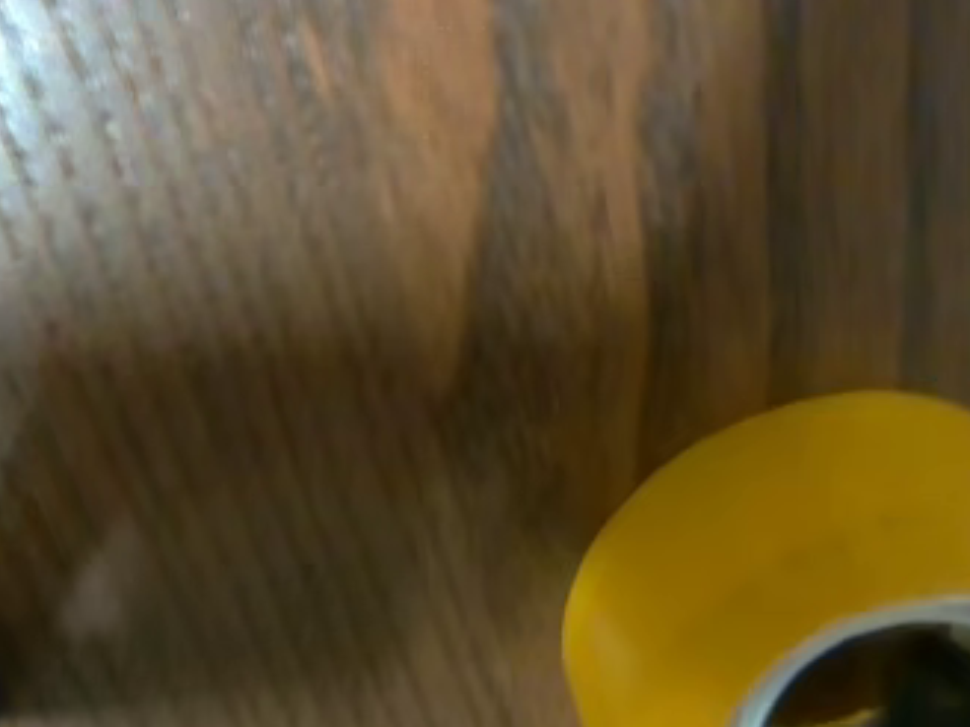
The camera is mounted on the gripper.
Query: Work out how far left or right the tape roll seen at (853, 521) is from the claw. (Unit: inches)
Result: 1.5 in right
